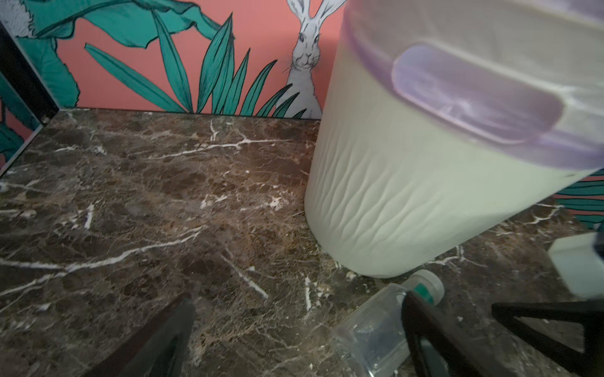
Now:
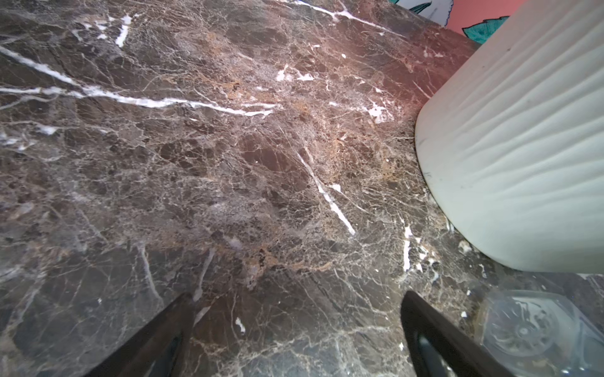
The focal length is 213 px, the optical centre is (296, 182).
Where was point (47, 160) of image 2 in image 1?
[45, 328]
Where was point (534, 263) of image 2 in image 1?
[385, 272]
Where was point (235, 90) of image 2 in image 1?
[172, 227]
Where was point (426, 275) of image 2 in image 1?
[324, 307]
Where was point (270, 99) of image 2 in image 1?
[197, 224]
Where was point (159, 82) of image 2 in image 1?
[117, 242]
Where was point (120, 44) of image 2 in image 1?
[87, 227]
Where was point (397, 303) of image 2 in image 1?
[304, 336]
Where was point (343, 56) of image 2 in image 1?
[247, 171]
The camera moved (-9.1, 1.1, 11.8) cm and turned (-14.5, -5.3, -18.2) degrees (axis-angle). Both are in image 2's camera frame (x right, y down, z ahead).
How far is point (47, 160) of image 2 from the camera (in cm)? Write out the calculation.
In image 1: (45, 328)
Lens distortion: small, but non-square pixels can throw off triangulation
Estimated depth ≈ 14.3 cm
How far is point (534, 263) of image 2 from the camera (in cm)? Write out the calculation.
In image 1: (385, 272)
Lens distortion: small
With the camera's turn undone = (385, 272) rotated by (14.5, 5.3, 18.2) degrees = (377, 241)
Parallax in x = 377 - 534 = -157 px
Pixels from centre = 377 - 296 = 81 px
Depth = (focal length · move right - pixels from centre · move ahead) / parallax = (213 · (-9.1) - 81 · 11.8) / (-157) = (-1938.3 - 955.8) / (-157) = -2894.1 / (-157) = 18.4 cm
